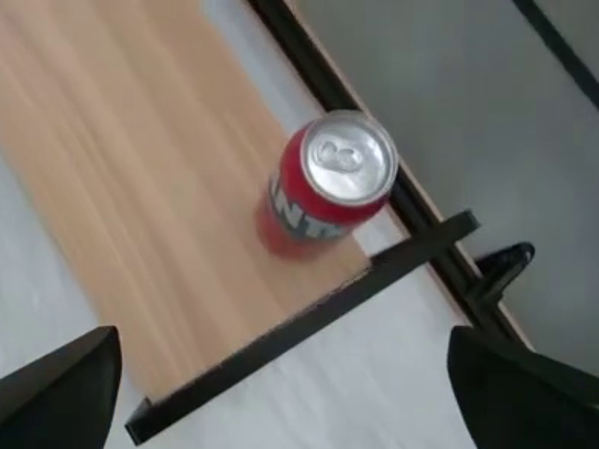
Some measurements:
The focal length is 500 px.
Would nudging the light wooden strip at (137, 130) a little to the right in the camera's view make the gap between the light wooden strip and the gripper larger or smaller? smaller
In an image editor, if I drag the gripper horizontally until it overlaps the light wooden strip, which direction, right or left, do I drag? left
